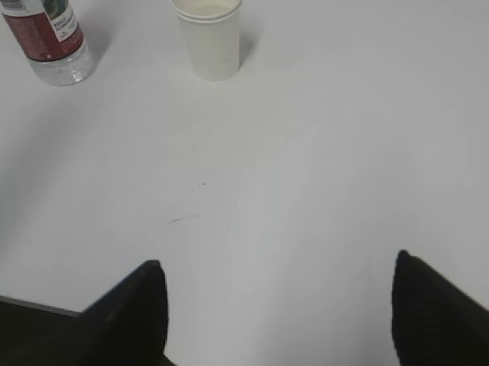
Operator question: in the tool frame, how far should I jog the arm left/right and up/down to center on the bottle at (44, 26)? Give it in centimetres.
left 21.6 centimetres / up 4.9 centimetres
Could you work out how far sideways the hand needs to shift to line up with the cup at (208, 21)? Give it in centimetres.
left 6.0 centimetres
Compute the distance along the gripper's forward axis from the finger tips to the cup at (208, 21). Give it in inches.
around 13.3 inches
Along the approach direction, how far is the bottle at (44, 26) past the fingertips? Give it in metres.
around 0.349 metres
